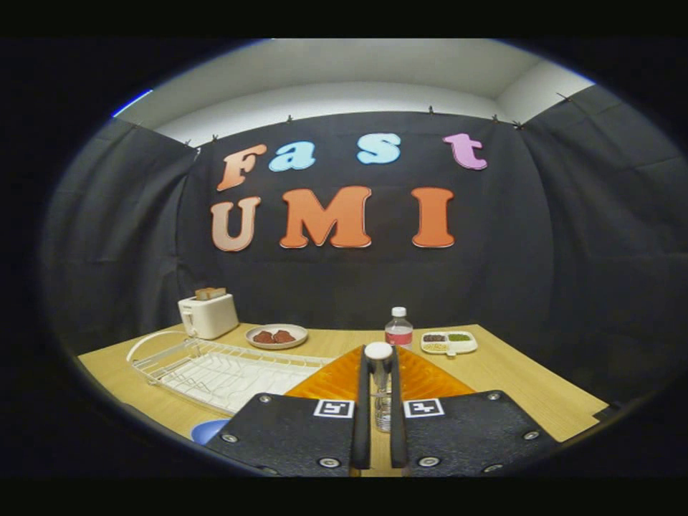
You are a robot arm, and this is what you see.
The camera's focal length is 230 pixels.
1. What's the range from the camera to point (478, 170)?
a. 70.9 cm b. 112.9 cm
a. 70.9 cm
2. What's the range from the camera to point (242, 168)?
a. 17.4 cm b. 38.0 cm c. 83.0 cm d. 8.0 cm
c. 83.0 cm
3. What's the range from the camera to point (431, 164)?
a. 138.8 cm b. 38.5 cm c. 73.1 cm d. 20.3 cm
c. 73.1 cm
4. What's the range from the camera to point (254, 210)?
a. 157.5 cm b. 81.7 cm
b. 81.7 cm
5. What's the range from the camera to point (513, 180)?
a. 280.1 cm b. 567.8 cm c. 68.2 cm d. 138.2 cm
c. 68.2 cm
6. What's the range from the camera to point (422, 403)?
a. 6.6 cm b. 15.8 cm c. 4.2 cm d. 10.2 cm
a. 6.6 cm
